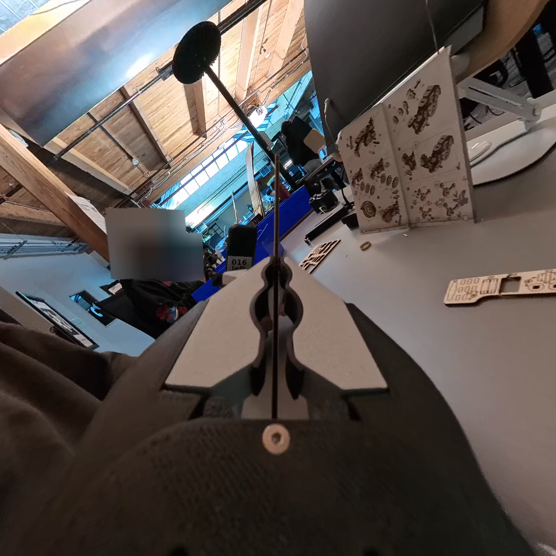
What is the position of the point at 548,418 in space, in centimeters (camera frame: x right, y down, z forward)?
(12.5, 6.5, 10.8)

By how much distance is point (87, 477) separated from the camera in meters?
0.05

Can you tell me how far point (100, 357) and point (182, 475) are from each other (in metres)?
0.43

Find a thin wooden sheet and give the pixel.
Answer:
(276, 210)

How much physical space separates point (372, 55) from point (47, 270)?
5716 mm

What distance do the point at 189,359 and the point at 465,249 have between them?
0.27 m

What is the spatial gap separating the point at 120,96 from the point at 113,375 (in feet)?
14.98

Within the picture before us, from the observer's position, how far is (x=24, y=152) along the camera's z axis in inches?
68.74

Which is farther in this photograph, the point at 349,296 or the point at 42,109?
the point at 42,109

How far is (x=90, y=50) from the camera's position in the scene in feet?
5.99

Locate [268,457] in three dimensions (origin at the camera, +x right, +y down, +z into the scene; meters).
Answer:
(-0.002, 0.036, 0.047)

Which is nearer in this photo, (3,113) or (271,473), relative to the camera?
(271,473)

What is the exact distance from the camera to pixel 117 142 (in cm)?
416.6

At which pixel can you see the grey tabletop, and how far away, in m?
(451, 361), 0.156 m

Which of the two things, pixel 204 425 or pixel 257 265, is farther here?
pixel 257 265

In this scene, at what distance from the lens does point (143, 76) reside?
3220 mm

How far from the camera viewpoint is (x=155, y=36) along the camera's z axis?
1942 mm

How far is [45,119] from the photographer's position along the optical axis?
184.8cm

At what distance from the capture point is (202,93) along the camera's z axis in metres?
4.38
